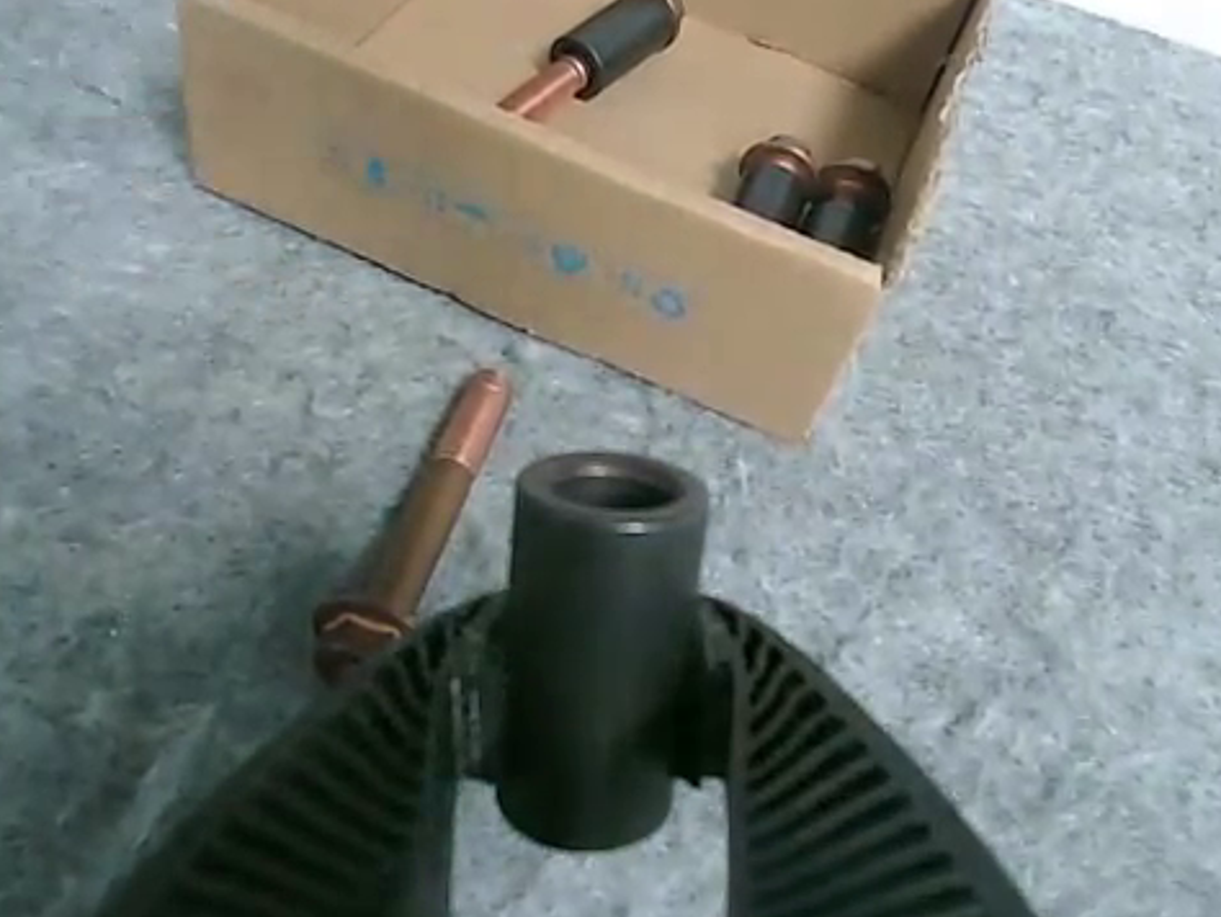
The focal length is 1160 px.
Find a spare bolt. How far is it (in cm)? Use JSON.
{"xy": [413, 534], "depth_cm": 21.1}
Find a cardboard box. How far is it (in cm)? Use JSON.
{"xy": [524, 225], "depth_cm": 23.7}
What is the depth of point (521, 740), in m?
0.120
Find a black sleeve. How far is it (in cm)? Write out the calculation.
Location: (609, 557)
Edge pixels: (569, 848), (623, 455)
Size in pixels = sqrt((623 - 569)^2 + (848 - 455)^2) = 397 px
Actual size ≈ 4.1 cm
Depth = focal length * actual size / size in pixels = 1160 * 4.1 / 397 = 12.0 cm
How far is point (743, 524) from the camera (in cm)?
23.8
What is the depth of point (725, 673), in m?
0.117
